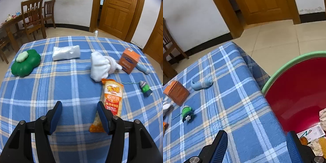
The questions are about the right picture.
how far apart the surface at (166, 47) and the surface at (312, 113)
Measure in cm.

Roughly 267.3 cm in a straight line.

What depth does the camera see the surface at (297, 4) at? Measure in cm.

Close to 139.5 cm.

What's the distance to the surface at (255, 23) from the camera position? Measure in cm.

It's 210.3 cm away.

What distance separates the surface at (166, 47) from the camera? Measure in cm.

Approximately 227.5 cm.

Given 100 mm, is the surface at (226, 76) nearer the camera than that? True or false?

false

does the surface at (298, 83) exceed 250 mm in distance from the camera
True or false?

true

